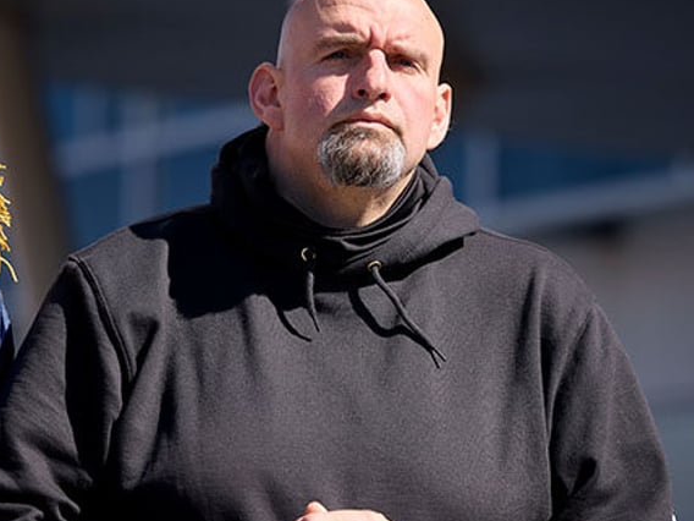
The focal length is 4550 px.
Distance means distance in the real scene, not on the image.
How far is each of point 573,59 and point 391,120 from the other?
21.2 meters

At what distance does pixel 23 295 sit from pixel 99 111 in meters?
3.99

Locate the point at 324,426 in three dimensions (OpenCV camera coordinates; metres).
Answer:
(-0.04, 0.29, 7.95)

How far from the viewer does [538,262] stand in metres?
8.58

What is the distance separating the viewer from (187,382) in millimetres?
8077

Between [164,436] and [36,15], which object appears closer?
[164,436]

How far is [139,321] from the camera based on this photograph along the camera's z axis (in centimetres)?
818

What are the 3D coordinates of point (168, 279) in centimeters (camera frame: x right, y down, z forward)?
(-33, 3, 836)

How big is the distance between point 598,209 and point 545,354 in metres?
32.4

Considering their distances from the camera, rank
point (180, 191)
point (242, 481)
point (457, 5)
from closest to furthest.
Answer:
point (242, 481) → point (457, 5) → point (180, 191)

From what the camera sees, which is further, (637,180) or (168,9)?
(637,180)

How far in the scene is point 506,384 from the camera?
27.0ft

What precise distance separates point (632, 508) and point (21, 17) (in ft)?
72.1

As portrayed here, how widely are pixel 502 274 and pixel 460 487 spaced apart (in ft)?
2.35

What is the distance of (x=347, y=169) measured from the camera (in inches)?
323

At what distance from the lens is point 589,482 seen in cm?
805

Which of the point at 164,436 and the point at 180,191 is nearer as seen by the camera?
the point at 164,436

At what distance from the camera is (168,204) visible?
47.8m

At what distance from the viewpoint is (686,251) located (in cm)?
3988

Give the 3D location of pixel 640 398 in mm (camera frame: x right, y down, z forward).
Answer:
(542, 254, 8398)

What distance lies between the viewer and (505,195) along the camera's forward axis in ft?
138

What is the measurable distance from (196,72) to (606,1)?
5415mm

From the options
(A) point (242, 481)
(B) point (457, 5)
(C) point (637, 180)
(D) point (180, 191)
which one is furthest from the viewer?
(D) point (180, 191)
